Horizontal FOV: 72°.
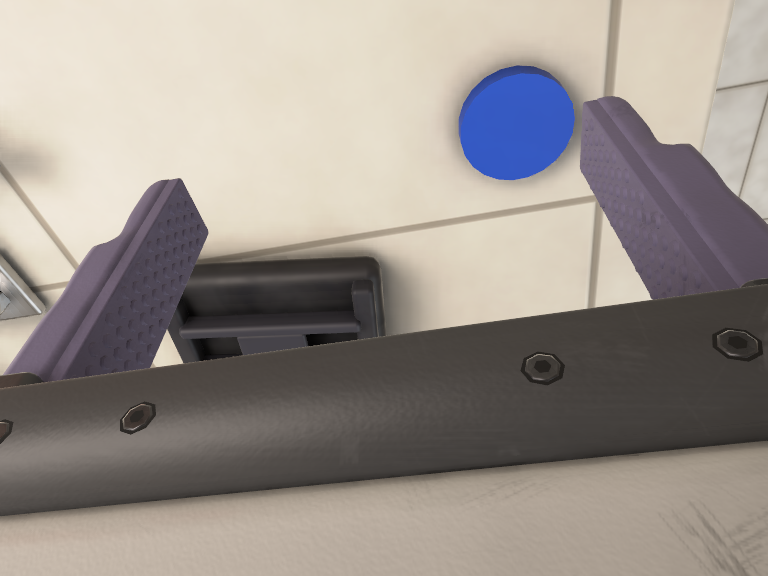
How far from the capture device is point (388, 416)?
2.33 inches

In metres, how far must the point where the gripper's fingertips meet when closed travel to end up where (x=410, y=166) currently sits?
0.12

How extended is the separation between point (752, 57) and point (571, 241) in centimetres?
98.2

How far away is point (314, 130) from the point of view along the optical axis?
25.3 cm

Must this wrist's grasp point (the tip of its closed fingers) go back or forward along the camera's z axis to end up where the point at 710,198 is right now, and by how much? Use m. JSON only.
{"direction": "back", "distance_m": 0.054}

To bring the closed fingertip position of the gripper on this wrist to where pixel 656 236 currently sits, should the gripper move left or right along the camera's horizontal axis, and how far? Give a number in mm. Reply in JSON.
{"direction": "right", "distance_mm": 53}

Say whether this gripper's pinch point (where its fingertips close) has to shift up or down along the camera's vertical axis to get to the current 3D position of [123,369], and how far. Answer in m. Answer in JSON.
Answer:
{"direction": "down", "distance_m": 0.050}

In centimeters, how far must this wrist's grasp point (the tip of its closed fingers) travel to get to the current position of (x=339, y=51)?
10.8

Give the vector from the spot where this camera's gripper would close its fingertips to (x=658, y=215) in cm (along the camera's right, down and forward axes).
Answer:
(5.2, 1.9, -5.2)

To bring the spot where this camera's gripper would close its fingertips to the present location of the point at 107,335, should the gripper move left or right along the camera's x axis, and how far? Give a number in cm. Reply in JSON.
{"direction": "left", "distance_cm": 5.6}

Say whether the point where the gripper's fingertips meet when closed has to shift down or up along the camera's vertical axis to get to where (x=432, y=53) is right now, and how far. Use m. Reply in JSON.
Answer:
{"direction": "up", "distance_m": 0.070}

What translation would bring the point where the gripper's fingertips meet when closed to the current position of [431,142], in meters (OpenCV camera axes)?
(0.025, -0.039, 0.108)

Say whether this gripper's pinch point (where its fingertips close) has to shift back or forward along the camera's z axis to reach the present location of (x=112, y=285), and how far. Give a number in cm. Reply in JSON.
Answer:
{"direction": "back", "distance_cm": 3.4}

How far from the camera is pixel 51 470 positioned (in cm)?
6.3

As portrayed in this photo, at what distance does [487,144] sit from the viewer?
0.810 ft

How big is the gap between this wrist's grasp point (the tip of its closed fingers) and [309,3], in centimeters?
11.2

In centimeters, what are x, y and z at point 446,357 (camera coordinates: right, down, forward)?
(0.8, 0.8, 6.4)

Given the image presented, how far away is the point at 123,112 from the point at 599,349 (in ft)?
0.84

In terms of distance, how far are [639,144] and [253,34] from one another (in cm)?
17.5

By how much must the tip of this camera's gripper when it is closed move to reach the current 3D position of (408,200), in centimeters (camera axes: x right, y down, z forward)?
(1.5, -1.4, 13.0)
